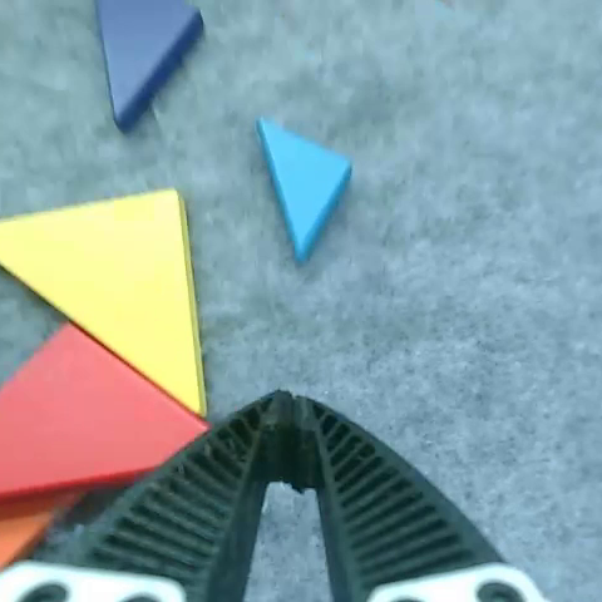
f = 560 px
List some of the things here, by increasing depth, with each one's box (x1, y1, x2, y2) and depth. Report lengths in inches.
1. light blue triangle block: [257, 119, 351, 261]; 6.8 in
2. dark blue block: [97, 0, 203, 132]; 7.3 in

